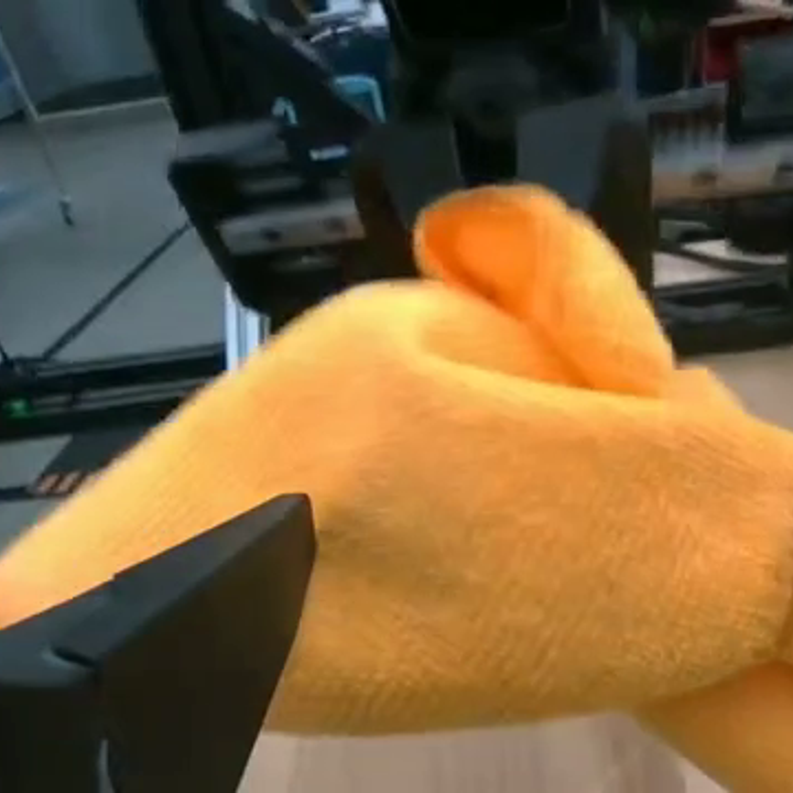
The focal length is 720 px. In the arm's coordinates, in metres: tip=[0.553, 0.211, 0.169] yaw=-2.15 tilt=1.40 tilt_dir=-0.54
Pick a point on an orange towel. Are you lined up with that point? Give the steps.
Orange towel: pixel (562, 498)
Where the gripper would land if lowered straight down: (566, 520)
Gap right in the image: about 0.001 m
Gap up in the image: about -0.003 m
Image right, in the arm's axes = (cos(yaw), sin(yaw)) = (cos(-2.15), sin(-2.15)) = (-0.547, -0.837)
Image up, in the arm's axes = (-sin(yaw), cos(yaw)) = (0.837, -0.547)
Move = gap right * image right + gap up * image up = 0.001 * (-0.547, -0.837) + (-0.003) * (0.837, -0.547) = (-0.003, 0.001) m
Goal = tip + move = (0.553, 0.211) + (-0.003, 0.001) = (0.550, 0.212) m
Length of the move = sqrt((-0.003)^2 + 0.001^2) = 0.003 m
Lined up (within 0.02 m)? 0.003 < 0.02, so yes
